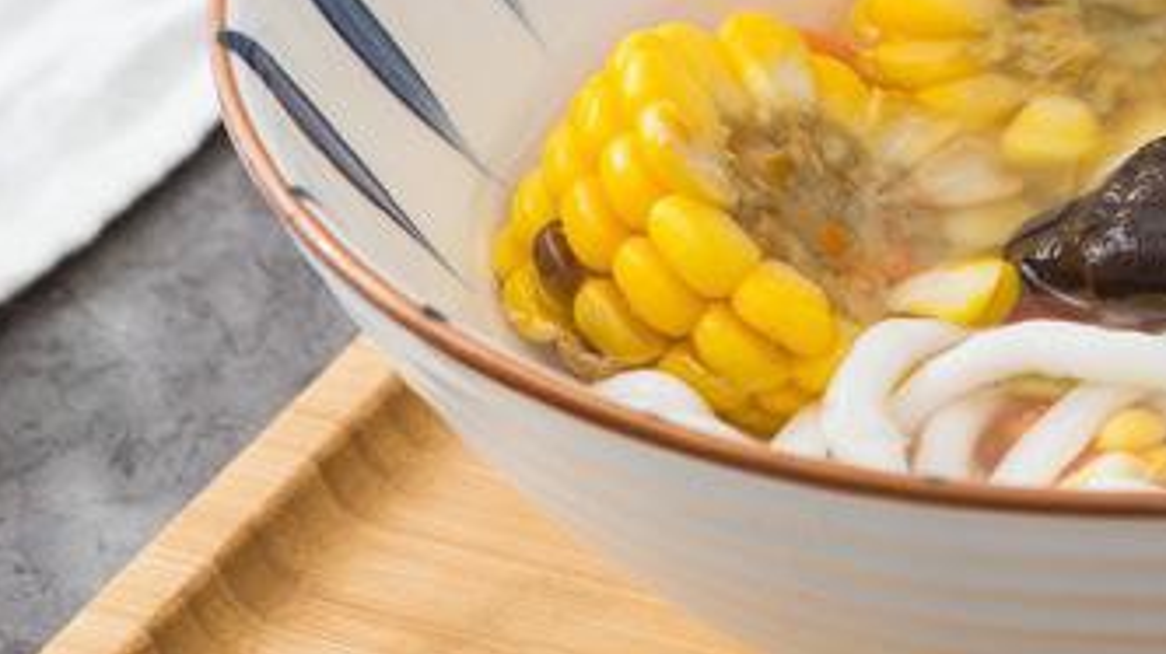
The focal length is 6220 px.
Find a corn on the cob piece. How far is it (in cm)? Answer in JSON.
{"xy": [730, 211], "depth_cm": 63.4}
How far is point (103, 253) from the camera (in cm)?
72.4
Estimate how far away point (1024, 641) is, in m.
0.54
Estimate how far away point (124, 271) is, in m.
0.72
